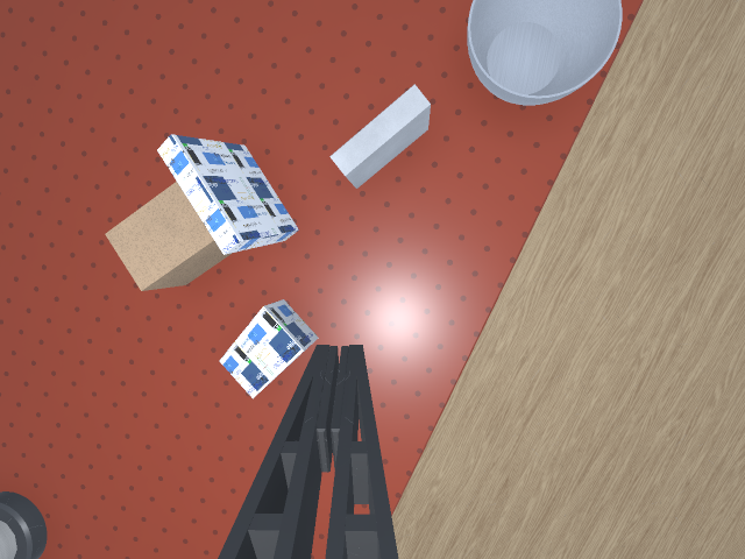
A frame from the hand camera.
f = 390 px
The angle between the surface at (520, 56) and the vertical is 90 degrees.
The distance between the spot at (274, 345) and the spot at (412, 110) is 22.9 cm.
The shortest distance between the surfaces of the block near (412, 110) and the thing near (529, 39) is 4.6 cm.
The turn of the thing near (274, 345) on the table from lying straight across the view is 43 degrees.
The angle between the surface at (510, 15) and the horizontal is 53 degrees.
